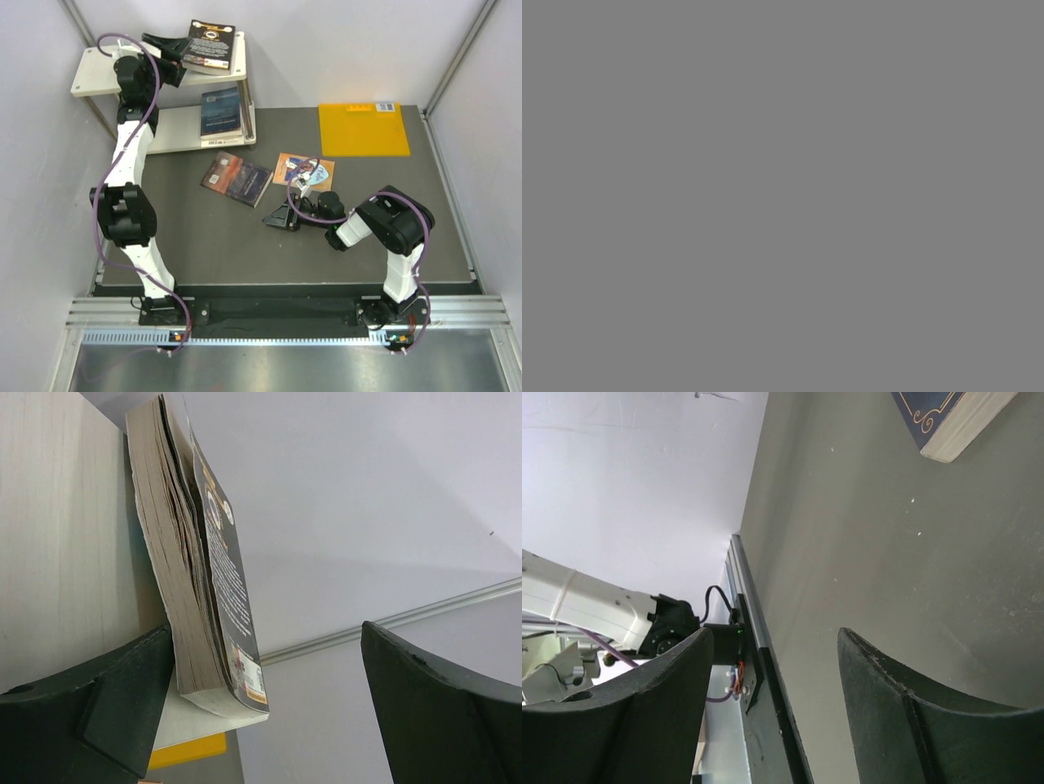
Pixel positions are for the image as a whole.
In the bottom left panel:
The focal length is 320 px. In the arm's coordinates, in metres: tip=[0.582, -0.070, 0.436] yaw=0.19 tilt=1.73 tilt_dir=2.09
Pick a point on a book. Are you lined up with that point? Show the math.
Book: at (204, 564)
Going straight down, the gripper lands at: (229, 644)
Error right in the image ≈ -0.033 m
Error up in the image ≈ 0.025 m
Image right, in the arm's axes = (cos(yaw), sin(yaw)) = (cos(0.19), sin(0.19)) = (0.982, 0.189)
Image up, in the arm's axes = (-sin(yaw), cos(yaw)) = (-0.189, 0.982)
Move = error right × image right + error up × image up = -0.033 × (0.982, 0.189) + 0.025 × (-0.189, 0.982) = (-0.037, 0.018) m
Target = tip + move = (0.582, -0.070) + (-0.037, 0.018) = (0.545, -0.052) m
Length of the move = √((-0.037)² + 0.018²) = 0.041 m
Lined up (within 0.02 m)? 0.041 ≥ 0.02, so no
